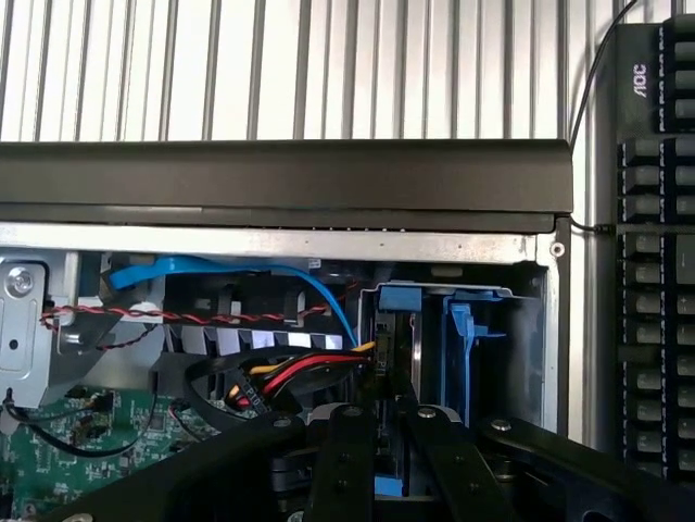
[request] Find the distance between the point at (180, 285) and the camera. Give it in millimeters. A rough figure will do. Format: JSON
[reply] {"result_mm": 241}
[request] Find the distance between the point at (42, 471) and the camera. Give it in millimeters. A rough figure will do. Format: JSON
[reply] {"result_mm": 337}
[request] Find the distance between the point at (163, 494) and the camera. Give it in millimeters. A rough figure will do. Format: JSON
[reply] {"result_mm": 74}
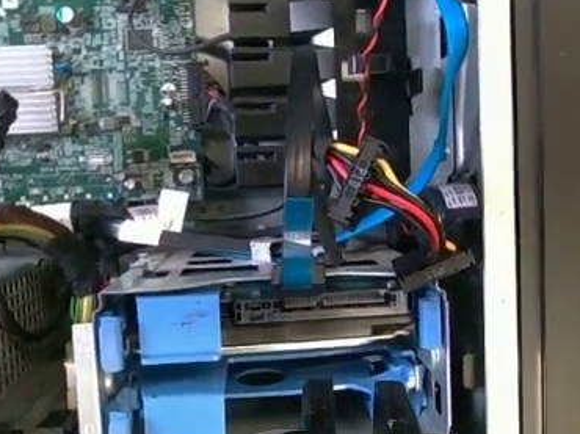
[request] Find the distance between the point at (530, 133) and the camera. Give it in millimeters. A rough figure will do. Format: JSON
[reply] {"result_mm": 190}
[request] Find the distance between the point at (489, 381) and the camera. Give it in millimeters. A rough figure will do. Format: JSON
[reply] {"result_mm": 194}
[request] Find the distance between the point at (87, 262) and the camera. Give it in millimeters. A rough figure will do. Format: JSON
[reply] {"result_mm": 269}
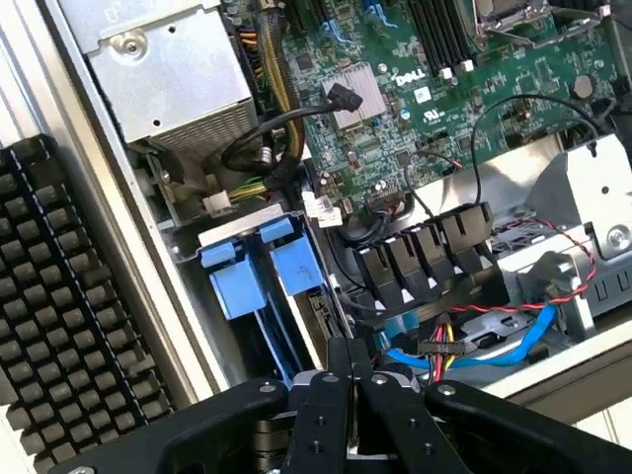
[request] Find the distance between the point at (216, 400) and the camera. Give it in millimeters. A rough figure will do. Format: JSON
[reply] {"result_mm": 96}
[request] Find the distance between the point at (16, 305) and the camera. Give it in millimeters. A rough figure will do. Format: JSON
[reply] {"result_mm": 306}
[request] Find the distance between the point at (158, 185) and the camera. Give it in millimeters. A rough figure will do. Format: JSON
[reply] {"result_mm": 202}
